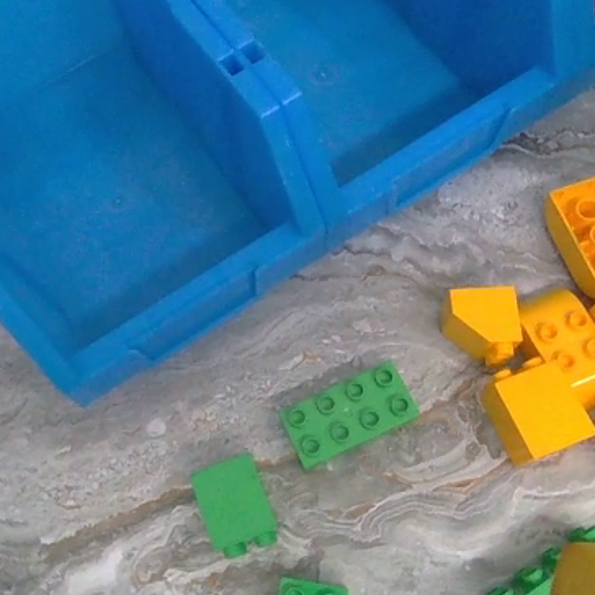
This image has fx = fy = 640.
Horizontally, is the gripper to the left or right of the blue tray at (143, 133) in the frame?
right
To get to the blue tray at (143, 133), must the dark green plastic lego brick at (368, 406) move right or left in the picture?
left
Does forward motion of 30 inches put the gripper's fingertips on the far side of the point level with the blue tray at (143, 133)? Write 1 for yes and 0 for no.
1
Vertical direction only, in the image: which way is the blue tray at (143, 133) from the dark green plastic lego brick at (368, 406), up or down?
up
